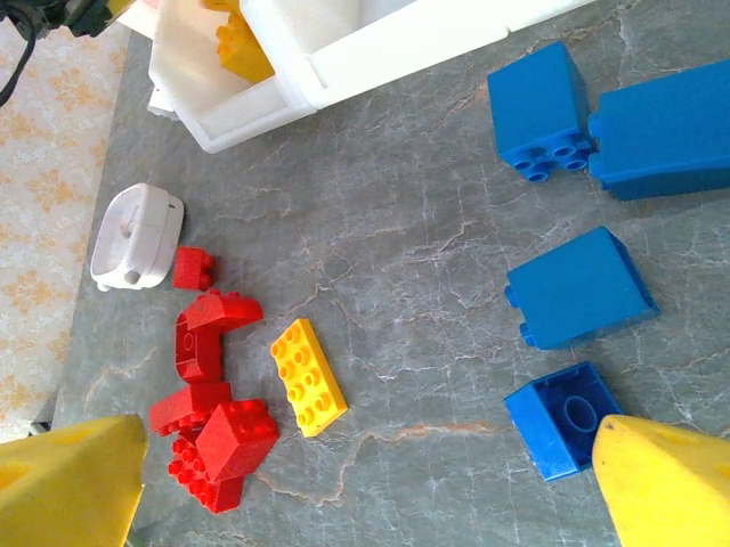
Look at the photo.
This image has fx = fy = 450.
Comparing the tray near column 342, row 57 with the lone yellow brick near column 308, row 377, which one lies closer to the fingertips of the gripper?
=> The lone yellow brick
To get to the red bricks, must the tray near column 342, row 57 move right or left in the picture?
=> Left
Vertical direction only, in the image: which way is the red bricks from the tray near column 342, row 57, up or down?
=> Down
